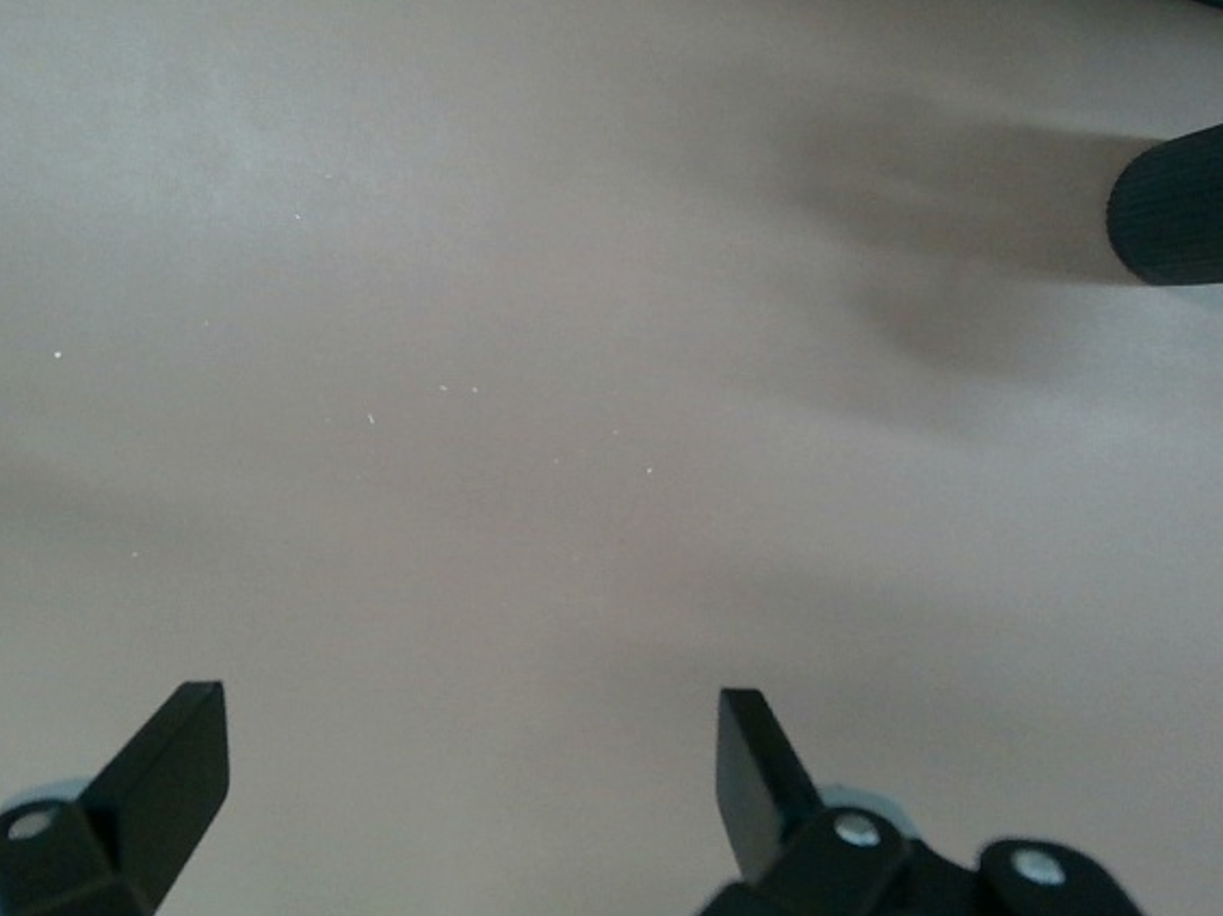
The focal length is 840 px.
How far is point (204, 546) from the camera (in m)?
0.583
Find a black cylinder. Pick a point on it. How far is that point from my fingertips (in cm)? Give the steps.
Where the fingertips would meet: pixel (480, 709), depth ≈ 16.4 cm
Black cylinder: pixel (1167, 193), depth ≈ 48.6 cm
Ahead = object depth − fingertip depth = 48.6 − 16.4 = 32.2 cm
Right of the fingertips ≈ 38.1 cm
Down from the fingertips ≈ -18.3 cm
Total distance = √(ahead² + right² + down²) = √(32.2² + 38.1² + (-18.3)²) = 53.1 cm
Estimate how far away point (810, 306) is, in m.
0.560
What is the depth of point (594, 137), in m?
0.551
